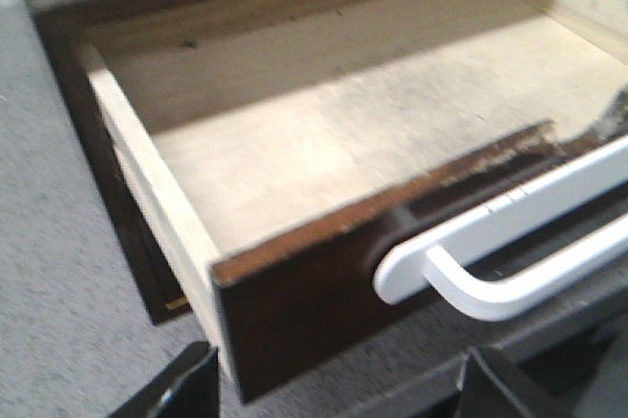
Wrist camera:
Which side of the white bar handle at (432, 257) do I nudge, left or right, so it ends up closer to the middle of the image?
Right
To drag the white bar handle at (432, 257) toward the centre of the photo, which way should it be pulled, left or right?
Left
